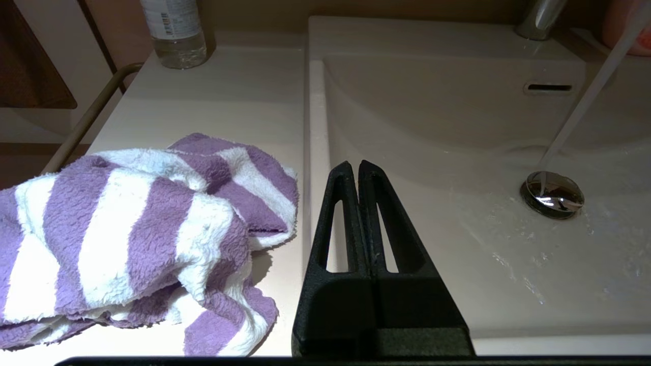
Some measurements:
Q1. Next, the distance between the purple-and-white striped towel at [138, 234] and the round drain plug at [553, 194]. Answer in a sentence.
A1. distance from the purple-and-white striped towel at [138, 234] to the round drain plug at [553, 194] is roughly 16 inches

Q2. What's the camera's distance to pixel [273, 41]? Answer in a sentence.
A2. The photo places pixel [273, 41] at a depth of 19 inches.

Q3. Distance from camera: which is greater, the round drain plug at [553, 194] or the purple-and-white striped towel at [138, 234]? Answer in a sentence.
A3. Between the round drain plug at [553, 194] and the purple-and-white striped towel at [138, 234], the one lying at greater depth is the round drain plug.

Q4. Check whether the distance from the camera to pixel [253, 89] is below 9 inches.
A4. Nope

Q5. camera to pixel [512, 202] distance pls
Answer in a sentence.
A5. The camera sees pixel [512, 202] at a depth of 15 inches.

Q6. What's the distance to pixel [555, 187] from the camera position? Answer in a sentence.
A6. Pixel [555, 187] is at a depth of 15 inches.

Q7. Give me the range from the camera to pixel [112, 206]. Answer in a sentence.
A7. From the viewpoint of this photo, pixel [112, 206] is 7 inches away.

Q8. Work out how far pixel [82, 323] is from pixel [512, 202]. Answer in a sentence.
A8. Going straight from pixel [82, 323] to pixel [512, 202] covers 16 inches.

